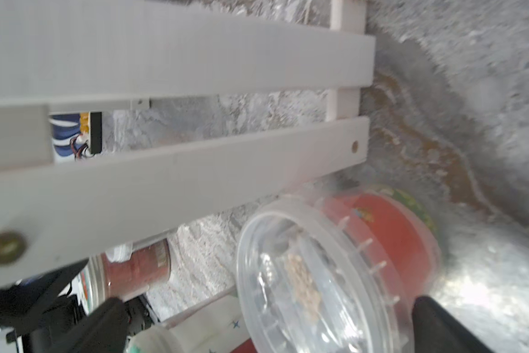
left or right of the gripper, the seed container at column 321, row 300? Hmm, right.
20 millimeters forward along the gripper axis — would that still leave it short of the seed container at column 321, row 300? no
